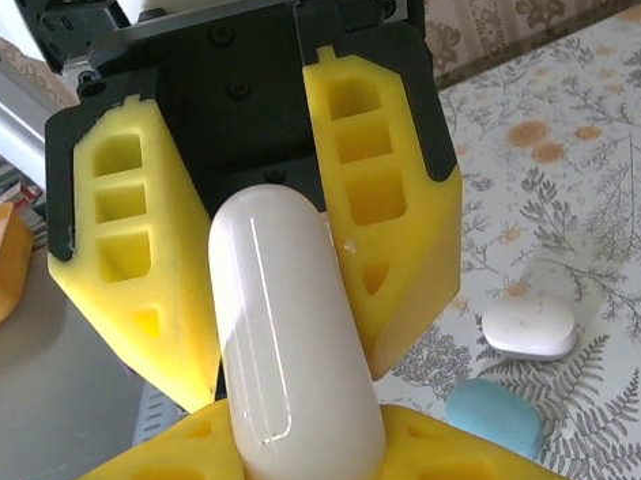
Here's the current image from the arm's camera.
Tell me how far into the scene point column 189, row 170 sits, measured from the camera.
14 centimetres

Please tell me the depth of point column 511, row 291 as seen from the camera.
41 centimetres

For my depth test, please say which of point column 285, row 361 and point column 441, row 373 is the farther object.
point column 441, row 373

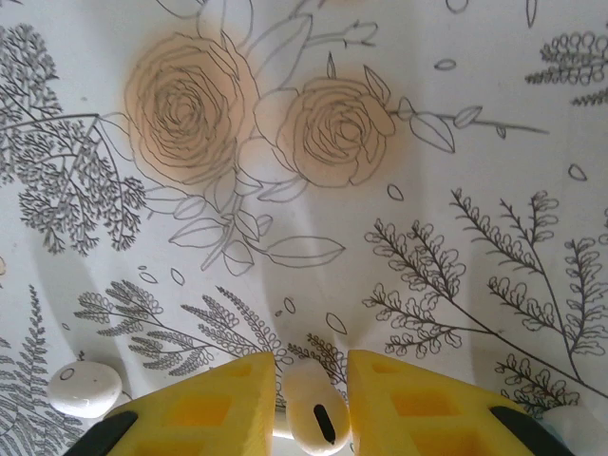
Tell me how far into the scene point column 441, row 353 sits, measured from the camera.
9 centimetres

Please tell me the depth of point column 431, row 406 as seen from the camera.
7 centimetres

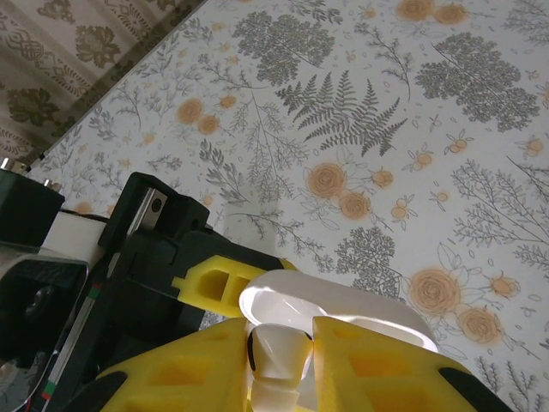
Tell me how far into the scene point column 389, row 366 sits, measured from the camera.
7 centimetres

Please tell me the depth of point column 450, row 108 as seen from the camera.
34 centimetres

